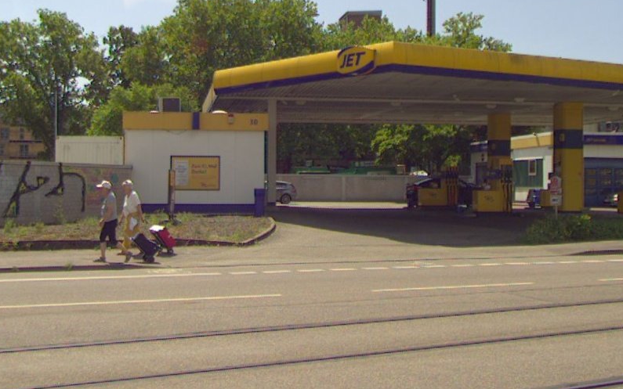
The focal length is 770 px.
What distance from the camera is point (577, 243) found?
2028 centimetres

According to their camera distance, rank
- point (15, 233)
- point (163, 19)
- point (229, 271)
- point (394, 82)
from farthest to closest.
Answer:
point (163, 19), point (394, 82), point (15, 233), point (229, 271)

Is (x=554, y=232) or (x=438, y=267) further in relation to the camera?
(x=554, y=232)

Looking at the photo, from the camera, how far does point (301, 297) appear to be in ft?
31.2

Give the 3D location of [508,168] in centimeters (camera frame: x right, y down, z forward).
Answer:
(813, -105, 3351)

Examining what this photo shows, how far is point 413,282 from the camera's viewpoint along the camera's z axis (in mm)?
11329

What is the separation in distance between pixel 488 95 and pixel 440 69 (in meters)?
7.59

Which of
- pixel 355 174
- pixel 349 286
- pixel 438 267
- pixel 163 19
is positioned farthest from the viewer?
pixel 163 19

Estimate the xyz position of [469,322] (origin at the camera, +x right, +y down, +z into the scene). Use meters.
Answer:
(1.63, 1.29, 8.45)

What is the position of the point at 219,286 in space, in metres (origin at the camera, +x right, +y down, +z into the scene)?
(-1.29, 1.22, 10.66)

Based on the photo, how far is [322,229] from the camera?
72.1 feet

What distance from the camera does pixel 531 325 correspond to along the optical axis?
27.6ft

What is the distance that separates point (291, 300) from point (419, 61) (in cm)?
1616

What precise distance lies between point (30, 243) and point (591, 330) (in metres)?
12.1

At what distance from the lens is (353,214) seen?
27165 mm

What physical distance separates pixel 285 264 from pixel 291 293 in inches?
158

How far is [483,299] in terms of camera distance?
1012 cm

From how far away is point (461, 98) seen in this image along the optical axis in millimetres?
36082

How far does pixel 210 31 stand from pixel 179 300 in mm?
64142

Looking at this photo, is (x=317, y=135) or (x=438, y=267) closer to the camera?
(x=438, y=267)

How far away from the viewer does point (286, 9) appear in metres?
68.5

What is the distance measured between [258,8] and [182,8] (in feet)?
23.7
